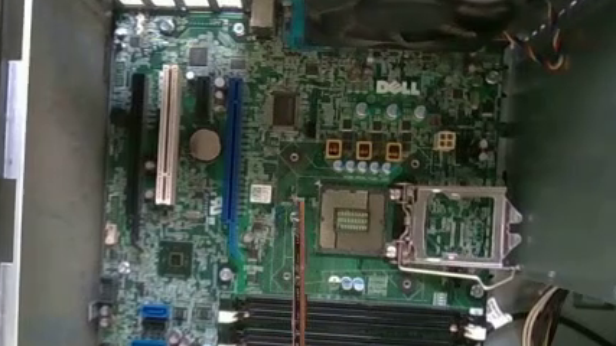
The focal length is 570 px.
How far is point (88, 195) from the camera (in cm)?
34.7
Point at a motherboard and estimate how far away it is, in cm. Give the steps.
Location: (240, 123)
Opposite edges: (107, 189), (497, 216)
Apparent size = √((497 − 107)² + (216 − 189)²) = 391 px
Physical size ≈ 24.2 cm
Depth = focal length × physical size / apparent size = 570 × 24.2 / 391 = 35.3 cm
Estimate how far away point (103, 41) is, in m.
0.36
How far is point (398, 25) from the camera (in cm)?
26.7
